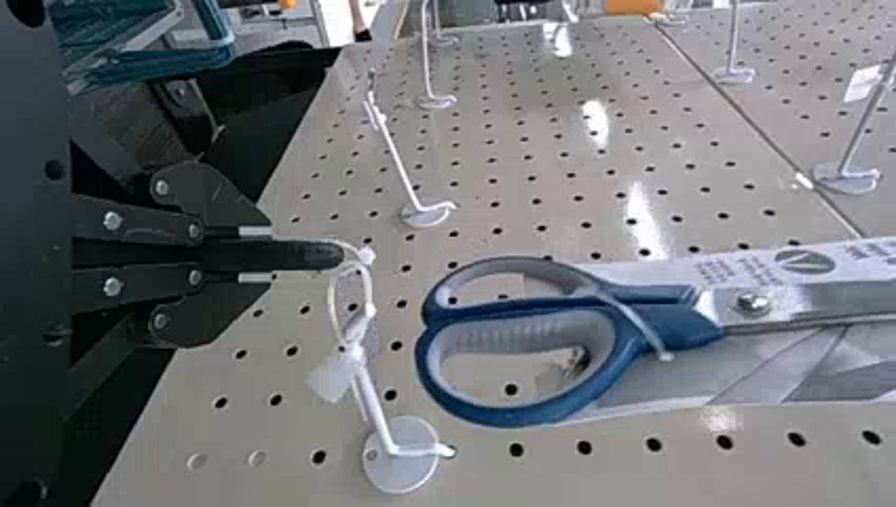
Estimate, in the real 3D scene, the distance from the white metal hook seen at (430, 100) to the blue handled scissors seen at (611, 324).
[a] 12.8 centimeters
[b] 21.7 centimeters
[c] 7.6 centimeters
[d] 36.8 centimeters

[d] 36.8 centimeters

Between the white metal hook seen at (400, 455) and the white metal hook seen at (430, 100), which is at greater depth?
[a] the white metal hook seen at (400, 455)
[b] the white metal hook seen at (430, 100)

[b] the white metal hook seen at (430, 100)

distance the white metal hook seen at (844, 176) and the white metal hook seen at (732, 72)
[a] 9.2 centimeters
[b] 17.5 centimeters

[b] 17.5 centimeters

